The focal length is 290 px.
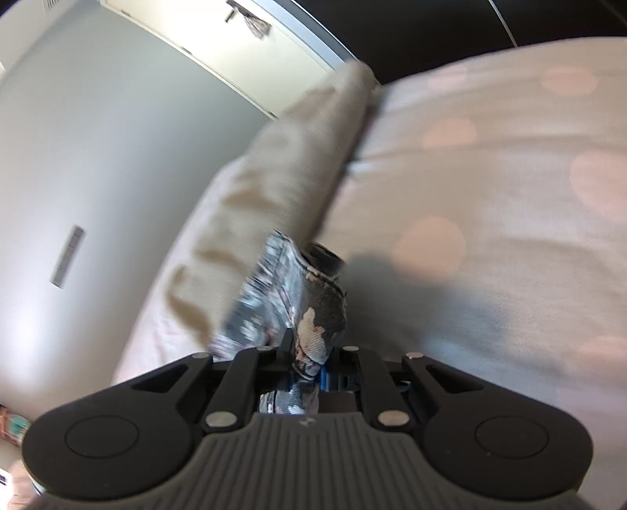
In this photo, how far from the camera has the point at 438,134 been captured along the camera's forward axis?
27.5cm

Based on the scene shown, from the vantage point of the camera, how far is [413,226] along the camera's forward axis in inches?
9.78

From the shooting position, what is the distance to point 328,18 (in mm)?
1109

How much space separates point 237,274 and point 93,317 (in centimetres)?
171.3

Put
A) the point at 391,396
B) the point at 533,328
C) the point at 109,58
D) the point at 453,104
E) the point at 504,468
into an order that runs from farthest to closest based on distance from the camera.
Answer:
the point at 109,58, the point at 453,104, the point at 533,328, the point at 391,396, the point at 504,468

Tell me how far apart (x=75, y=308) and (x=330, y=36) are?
217.5cm

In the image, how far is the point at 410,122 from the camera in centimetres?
32.3

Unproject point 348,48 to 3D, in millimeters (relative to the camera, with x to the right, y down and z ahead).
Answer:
(206, -1165, 1265)

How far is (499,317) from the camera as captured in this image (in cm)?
15.5

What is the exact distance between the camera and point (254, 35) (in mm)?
1306

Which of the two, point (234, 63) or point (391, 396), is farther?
point (234, 63)

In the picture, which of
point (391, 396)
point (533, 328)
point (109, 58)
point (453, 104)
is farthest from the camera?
point (109, 58)

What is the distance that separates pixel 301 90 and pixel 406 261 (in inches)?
71.91

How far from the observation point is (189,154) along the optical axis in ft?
5.616

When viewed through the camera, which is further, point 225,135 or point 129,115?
point 225,135

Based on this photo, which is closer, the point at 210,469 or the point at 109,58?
the point at 210,469

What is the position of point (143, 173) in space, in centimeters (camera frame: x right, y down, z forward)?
(-106.1, -55.0, 155.3)

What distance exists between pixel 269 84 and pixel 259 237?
1.824 m

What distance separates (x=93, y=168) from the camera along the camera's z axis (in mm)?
1359

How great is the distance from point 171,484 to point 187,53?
7.708 feet

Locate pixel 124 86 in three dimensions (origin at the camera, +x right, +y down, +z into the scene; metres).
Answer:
(-1.244, -1.166, 1.369)

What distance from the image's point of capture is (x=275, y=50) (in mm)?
1390

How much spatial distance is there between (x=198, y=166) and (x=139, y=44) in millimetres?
1105
